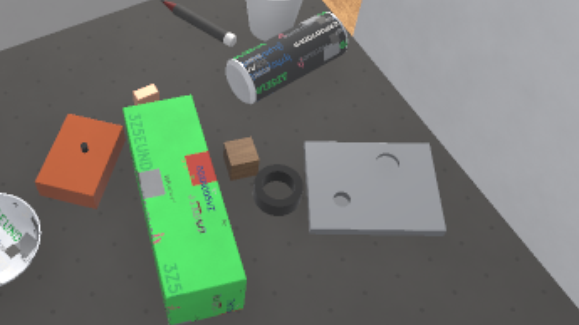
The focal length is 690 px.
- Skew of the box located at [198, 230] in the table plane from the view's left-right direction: 72 degrees
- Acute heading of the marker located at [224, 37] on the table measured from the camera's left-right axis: 34 degrees
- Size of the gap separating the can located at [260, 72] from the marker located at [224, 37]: 3.9 centimetres
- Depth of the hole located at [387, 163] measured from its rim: 0.5 centimetres
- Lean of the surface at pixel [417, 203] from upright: 90 degrees
